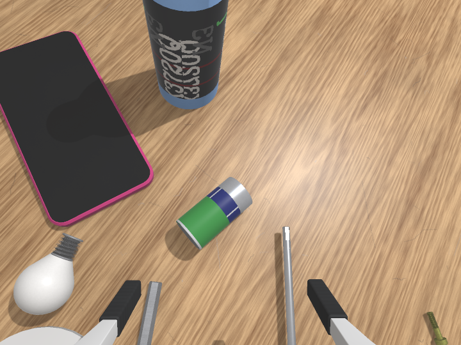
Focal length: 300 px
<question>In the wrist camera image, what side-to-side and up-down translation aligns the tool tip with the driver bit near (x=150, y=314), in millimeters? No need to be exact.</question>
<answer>Left 48 millimetres; down 45 millimetres.</answer>
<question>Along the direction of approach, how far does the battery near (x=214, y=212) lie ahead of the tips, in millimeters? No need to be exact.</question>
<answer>About 67 millimetres.</answer>
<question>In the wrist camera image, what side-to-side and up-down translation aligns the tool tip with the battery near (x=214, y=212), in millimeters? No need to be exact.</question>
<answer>Left 7 millimetres; up 18 millimetres.</answer>
